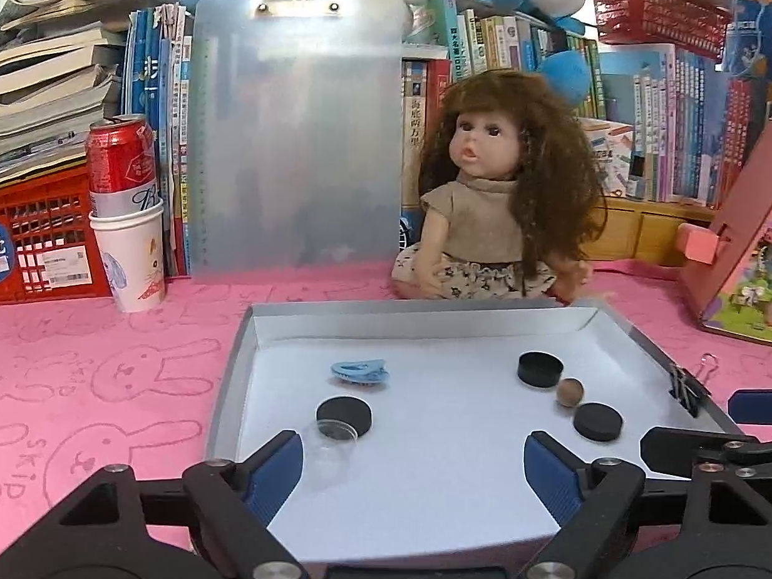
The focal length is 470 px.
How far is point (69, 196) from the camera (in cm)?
37.0
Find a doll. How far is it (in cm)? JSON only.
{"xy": [511, 189], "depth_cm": 41.6}
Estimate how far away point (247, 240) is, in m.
0.459
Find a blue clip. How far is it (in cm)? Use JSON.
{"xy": [368, 373], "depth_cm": 30.8}
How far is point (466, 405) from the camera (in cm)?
30.3
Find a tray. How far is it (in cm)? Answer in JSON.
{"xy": [434, 489], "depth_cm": 23.8}
